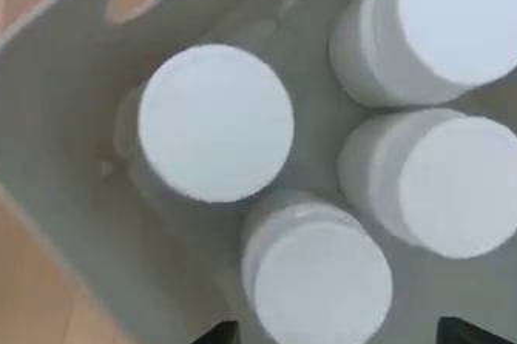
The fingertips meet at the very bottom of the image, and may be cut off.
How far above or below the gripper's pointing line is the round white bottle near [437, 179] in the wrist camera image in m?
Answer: 0.027 meters up.
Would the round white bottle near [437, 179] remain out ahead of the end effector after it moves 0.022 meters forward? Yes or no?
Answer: Yes.
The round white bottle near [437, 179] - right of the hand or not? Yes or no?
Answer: Yes.
